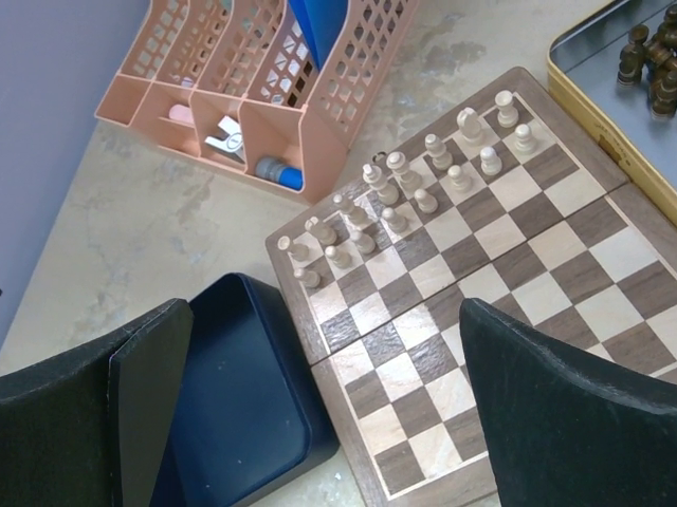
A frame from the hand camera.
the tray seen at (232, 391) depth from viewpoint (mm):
456
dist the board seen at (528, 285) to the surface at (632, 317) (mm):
68
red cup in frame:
NO
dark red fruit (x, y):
no dark red fruit in view
